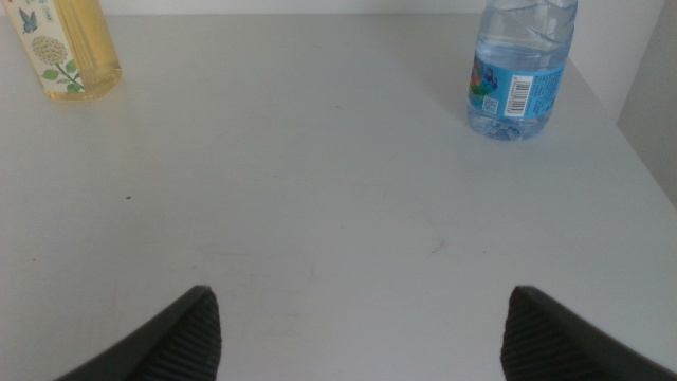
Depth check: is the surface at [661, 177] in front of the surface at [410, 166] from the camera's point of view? no
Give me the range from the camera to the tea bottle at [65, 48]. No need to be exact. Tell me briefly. 41 centimetres from the camera.
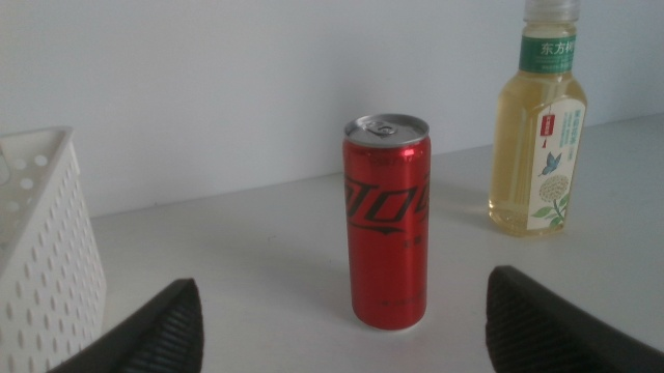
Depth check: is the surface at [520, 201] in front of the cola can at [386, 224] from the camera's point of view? no
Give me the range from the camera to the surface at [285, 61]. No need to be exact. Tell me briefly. 53 centimetres from the camera.
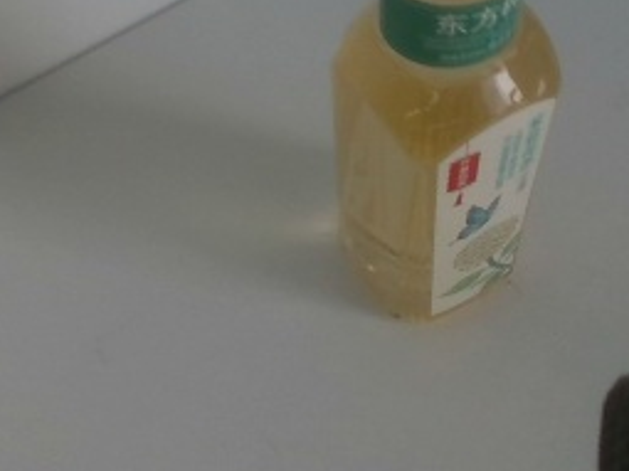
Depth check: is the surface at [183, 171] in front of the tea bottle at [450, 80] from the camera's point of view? no
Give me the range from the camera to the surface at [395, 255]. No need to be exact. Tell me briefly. 41 centimetres from the camera.
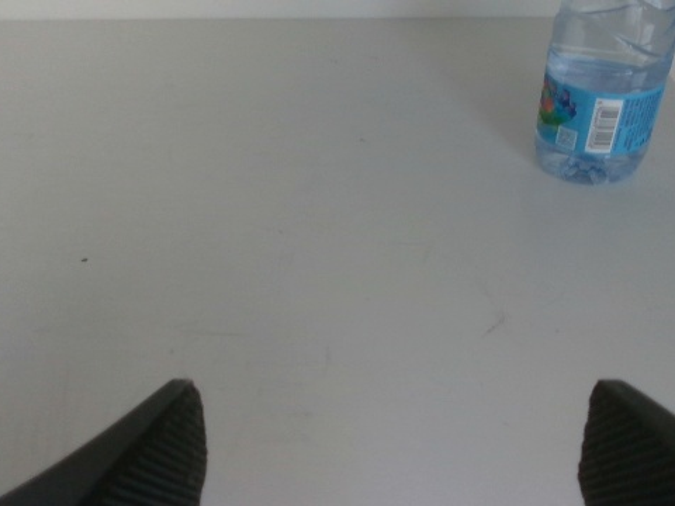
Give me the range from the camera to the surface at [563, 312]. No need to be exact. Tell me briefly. 30 centimetres from the camera.
